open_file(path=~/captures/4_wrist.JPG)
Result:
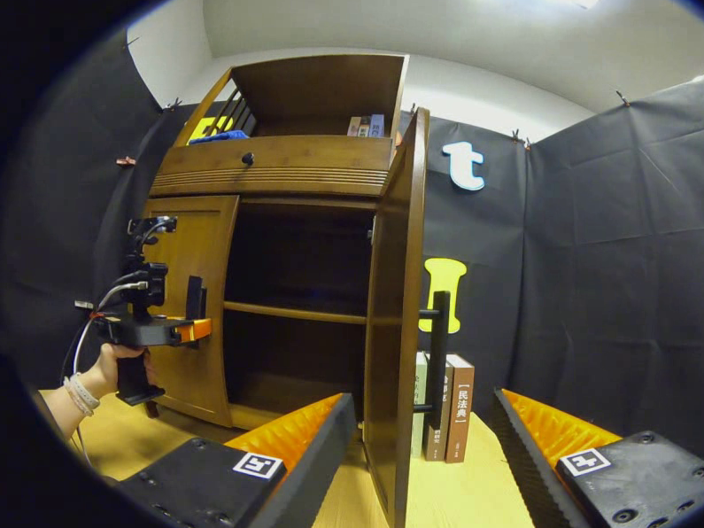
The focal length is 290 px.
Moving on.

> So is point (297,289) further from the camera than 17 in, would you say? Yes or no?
Yes
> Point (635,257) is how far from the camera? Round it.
Roughly 20 in
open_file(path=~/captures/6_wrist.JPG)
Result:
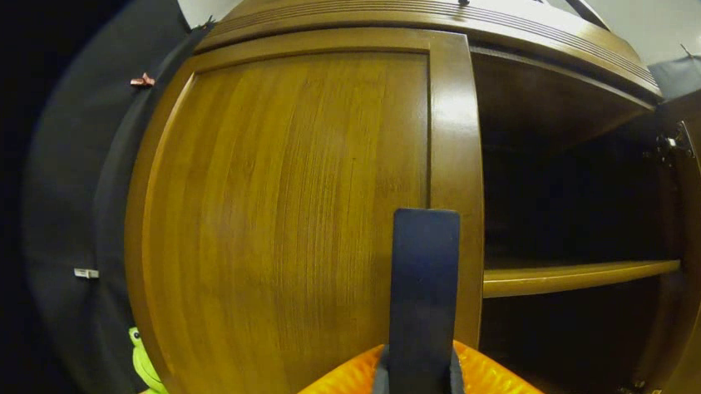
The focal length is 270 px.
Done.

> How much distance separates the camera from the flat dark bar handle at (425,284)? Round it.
Roughly 4 in
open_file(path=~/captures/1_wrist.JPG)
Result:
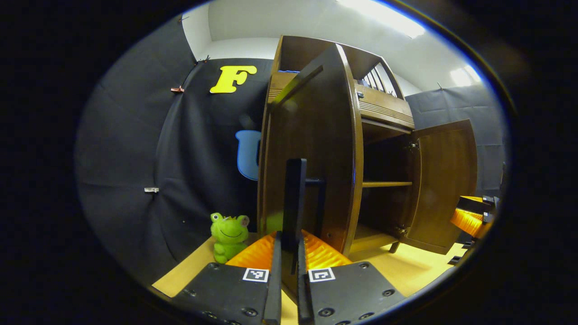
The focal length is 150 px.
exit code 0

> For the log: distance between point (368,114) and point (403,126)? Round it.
Roughly 6 in
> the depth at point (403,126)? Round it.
Roughly 13 in
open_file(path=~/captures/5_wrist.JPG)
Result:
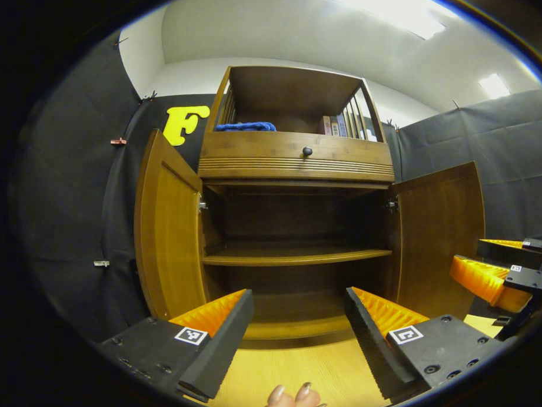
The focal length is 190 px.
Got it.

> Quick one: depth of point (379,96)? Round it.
Roughly 61 in
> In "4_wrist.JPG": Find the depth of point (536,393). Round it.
Roughly 30 in
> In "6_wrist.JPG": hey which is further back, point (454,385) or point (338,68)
Point (338,68)
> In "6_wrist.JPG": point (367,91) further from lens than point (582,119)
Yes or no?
No
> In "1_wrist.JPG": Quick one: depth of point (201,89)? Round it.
Roughly 27 in
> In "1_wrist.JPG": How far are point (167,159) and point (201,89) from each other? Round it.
Roughly 21 in
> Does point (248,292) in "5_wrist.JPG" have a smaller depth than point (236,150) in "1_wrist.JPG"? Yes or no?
Yes
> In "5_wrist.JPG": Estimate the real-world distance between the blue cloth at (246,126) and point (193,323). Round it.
Roughly 21 in
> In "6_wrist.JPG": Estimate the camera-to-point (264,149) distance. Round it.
Roughly 7 in
